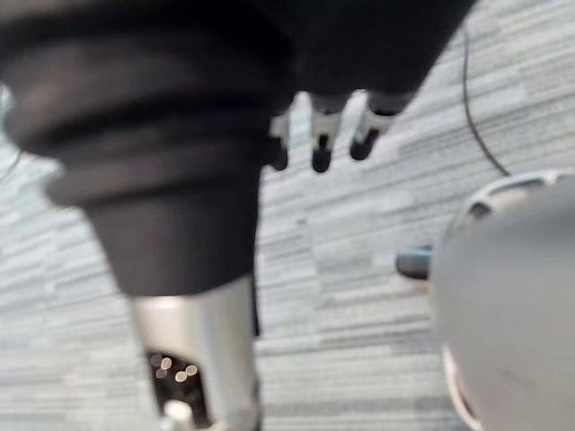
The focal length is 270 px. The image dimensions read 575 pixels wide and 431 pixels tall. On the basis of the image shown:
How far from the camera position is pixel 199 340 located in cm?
6.2

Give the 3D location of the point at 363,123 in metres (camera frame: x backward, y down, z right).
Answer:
(-0.120, -0.045, 0.037)

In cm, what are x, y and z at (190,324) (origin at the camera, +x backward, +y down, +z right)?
(-6.0, 2.2, -2.0)

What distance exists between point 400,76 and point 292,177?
0.577 m

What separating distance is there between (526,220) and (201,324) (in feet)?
0.744

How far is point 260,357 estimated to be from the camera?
24.68 inches

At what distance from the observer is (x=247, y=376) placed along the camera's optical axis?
6.8 cm

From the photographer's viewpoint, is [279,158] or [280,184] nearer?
[279,158]

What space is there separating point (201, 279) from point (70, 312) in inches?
45.36

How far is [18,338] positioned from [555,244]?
1571 mm

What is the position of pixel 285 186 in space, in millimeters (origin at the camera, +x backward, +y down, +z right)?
(-648, -95, 12)

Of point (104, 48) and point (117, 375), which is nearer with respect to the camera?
point (104, 48)

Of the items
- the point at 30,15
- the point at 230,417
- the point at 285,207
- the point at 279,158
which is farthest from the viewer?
the point at 285,207

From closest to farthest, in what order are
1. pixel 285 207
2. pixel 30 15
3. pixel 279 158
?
pixel 30 15 < pixel 279 158 < pixel 285 207

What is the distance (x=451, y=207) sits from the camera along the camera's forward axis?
1.696 feet

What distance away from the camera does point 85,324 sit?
88.5 cm

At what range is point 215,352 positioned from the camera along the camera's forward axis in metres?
0.063

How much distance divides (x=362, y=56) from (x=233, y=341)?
0.073m

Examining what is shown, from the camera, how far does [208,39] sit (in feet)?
0.132

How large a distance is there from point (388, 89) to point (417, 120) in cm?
57.7

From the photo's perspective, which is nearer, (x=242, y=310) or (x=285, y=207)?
(x=242, y=310)

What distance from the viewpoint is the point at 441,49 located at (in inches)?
2.54

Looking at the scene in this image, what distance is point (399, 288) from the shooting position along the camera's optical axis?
53.2 centimetres
